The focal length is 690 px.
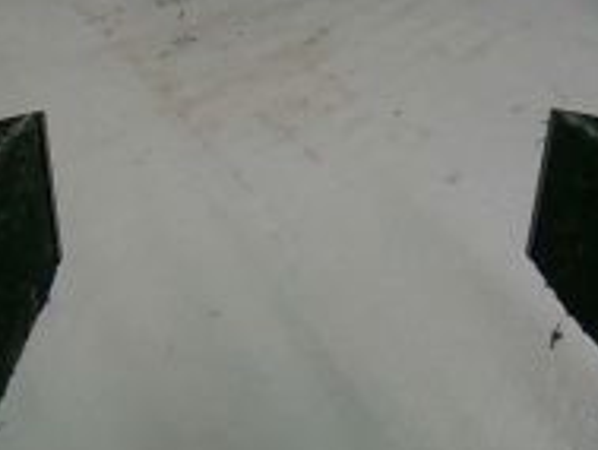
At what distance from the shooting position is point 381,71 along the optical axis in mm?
237

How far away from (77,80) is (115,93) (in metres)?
0.017

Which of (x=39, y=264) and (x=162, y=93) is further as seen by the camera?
(x=162, y=93)

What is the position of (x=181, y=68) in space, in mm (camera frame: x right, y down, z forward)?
(-42, -56, 240)

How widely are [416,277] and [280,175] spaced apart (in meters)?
0.051

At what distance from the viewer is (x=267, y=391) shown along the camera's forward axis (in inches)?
6.52

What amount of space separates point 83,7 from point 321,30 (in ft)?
0.314

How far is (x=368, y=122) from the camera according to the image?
22.2 centimetres

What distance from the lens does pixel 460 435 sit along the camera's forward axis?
0.522ft

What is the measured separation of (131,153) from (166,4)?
0.266 feet

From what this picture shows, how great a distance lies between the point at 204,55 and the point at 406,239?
10.4 centimetres

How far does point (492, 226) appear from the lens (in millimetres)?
195

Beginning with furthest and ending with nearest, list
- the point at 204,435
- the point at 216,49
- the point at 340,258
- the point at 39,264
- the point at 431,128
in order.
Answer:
1. the point at 216,49
2. the point at 431,128
3. the point at 340,258
4. the point at 204,435
5. the point at 39,264

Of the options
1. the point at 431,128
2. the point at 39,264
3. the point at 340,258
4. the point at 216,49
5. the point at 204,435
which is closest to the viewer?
the point at 39,264

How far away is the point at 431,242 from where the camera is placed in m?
0.192

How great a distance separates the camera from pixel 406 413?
162 mm

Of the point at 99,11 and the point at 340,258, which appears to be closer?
the point at 340,258

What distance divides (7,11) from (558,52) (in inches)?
8.24

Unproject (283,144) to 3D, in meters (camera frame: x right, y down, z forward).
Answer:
(-0.005, -0.026, 0.216)

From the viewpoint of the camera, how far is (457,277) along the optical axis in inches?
7.28

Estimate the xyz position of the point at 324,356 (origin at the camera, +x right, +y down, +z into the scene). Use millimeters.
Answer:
(6, 32, 171)

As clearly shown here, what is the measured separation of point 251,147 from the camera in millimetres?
215

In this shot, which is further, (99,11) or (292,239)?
(99,11)
